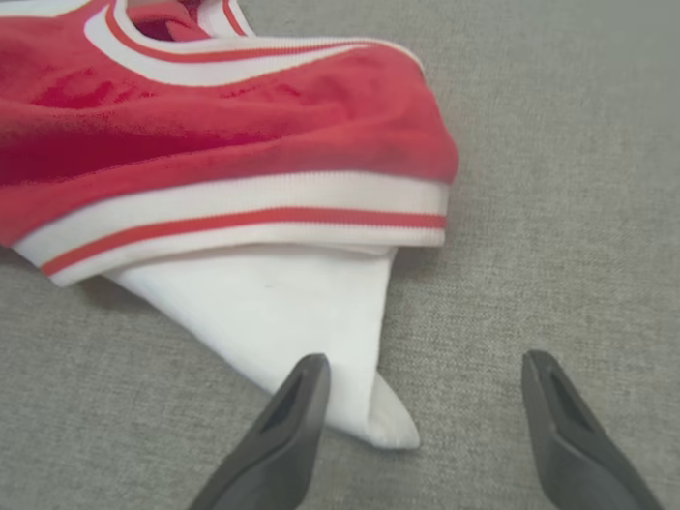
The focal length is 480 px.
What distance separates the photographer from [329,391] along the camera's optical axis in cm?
10.7

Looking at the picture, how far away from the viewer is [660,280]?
0.113 m

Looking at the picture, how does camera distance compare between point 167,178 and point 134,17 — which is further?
point 134,17

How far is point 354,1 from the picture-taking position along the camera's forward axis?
0.249 meters

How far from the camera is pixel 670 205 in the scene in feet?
0.412

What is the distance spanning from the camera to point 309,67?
0.144m

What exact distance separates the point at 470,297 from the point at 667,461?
61 mm

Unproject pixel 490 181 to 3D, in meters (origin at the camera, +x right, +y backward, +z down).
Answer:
(0.046, -0.147, -0.023)

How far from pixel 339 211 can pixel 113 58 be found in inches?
4.35

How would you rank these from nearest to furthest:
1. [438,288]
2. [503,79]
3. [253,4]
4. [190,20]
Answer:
[438,288], [503,79], [190,20], [253,4]

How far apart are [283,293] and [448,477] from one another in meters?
0.058

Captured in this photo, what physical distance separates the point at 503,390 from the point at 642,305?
0.043 meters

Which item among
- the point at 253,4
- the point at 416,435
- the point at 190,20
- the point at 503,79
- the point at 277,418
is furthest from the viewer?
the point at 253,4

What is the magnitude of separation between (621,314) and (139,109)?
0.129 m

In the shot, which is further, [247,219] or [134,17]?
[134,17]

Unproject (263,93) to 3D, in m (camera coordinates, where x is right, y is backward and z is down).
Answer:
(-0.021, -0.145, -0.044)

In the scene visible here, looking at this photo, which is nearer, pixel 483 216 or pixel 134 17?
pixel 483 216

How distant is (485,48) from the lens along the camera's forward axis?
195mm

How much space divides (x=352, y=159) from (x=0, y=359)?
12.7cm

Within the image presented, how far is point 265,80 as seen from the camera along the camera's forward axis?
149mm

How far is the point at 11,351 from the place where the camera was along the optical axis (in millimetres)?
158

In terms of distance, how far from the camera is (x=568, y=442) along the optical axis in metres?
0.070

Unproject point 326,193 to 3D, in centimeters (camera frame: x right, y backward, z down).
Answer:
(-0.3, -11.7, -1.4)
